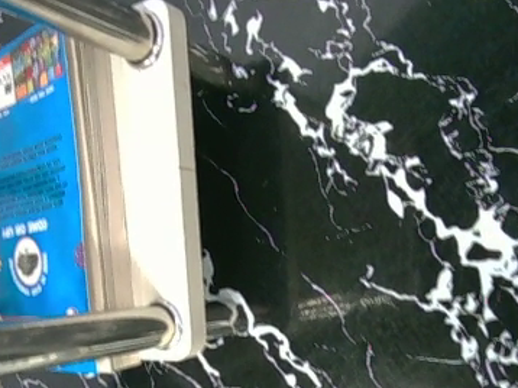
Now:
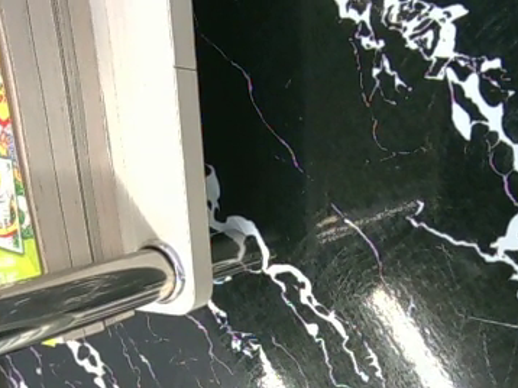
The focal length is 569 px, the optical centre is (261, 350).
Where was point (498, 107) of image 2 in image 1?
[421, 192]
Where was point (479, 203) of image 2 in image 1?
[415, 264]
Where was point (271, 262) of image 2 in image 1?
[255, 325]
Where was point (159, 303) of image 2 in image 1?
[160, 349]
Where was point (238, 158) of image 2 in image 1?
[227, 243]
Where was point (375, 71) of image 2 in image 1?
[329, 171]
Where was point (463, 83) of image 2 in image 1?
[394, 176]
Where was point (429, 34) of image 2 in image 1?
[366, 143]
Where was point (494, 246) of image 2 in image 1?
[429, 297]
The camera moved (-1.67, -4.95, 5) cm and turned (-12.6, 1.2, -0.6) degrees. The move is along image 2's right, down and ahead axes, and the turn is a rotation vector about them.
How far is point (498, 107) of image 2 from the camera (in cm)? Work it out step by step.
Match in image 1: (421, 192)
Lens distortion: small
With the camera's turn undone = (421, 192) rotated by (12.6, -1.2, 0.6) degrees = (425, 49)
Parallax in x = 425 - 498 = -73 px
Pixels from centre = 425 - 261 = 164 px
Depth = (focal length * move right - pixels from centre * move ahead) / parallax = (569 * (-1.67) - 164 * 5) / (-73) = (-950.23 - 820) / (-73) = -1770.23 / (-73) = 24.2 cm
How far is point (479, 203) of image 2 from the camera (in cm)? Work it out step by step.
Match in image 1: (415, 264)
Lens distortion: small
With the camera's turn undone = (415, 264) rotated by (12.6, -1.2, 0.6) degrees = (413, 132)
Parallax in y = 132 - 203 = -71 px
Pixels from centre = 132 - 350 = -218 px
Depth = (focal length * move down - pixels from centre * move ahead) / parallax = (569 * (-4.95) - (-218) * 5) / (-71) = (-2816.55 - (-1090)) / (-71) = -1726.55 / (-71) = 24.3 cm
